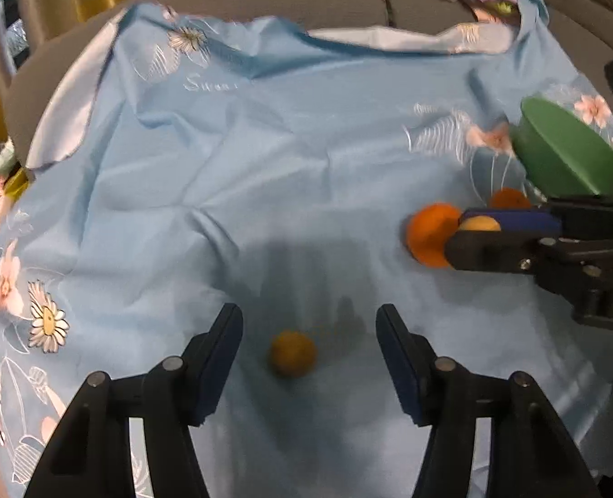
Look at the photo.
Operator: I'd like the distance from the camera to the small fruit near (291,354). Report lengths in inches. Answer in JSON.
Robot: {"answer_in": 5}
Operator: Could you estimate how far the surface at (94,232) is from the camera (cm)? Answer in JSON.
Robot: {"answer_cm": 19}
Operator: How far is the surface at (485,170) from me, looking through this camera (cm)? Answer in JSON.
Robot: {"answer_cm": 22}
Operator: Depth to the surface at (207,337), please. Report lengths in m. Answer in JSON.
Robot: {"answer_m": 0.09}
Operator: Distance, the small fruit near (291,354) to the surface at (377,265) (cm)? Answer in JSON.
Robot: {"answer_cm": 9}
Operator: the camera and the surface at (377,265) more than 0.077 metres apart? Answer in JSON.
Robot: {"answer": true}
